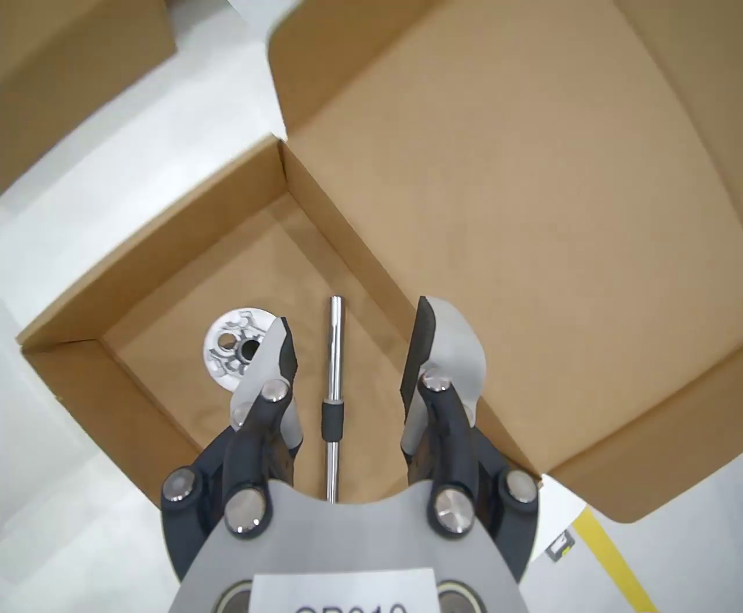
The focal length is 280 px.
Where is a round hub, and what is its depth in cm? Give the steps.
Position in the image: (233, 353)
Edges: (212, 378), (250, 307)
Size in pixels = √((250 − 212)² + (378 − 307)²) = 81 px
Physical size ≈ 6.7 cm
Depth = focal length × physical size ÷ size in pixels = 280 × 6.7 ÷ 81 = 23.2 cm
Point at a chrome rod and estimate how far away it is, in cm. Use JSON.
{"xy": [335, 342], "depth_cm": 23.9}
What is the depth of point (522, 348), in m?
0.196
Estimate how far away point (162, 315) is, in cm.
23.1
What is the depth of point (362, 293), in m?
0.257
